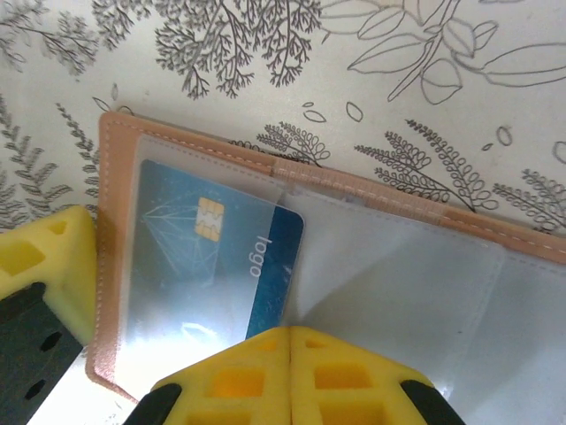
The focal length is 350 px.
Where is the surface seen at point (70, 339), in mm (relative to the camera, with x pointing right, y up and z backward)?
(-63, -37, -100)

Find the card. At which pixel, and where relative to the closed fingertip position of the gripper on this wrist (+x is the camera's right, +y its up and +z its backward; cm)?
(212,248), offset (-2.4, 2.4, -1.4)

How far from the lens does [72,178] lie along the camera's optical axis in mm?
122

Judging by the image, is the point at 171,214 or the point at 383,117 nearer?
the point at 383,117

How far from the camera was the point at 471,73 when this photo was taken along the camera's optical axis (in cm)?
7.7

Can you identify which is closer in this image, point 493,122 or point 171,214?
point 493,122

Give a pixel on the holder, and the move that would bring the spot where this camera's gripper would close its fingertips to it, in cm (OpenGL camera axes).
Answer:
(108,177), offset (-6.0, 4.7, -2.1)

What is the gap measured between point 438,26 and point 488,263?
0.057 metres

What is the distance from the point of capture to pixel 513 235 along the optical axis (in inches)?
3.18

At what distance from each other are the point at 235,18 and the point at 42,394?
12.1cm

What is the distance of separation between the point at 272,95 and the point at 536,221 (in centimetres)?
7.2

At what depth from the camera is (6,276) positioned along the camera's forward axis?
8.3 centimetres

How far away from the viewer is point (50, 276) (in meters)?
0.087

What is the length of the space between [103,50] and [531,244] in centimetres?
13.1

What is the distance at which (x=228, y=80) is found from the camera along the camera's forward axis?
0.315 ft

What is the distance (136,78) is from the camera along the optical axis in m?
0.105

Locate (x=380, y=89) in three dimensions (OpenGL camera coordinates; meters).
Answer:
(0.023, 0.030, -0.084)

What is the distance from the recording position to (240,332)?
111 mm
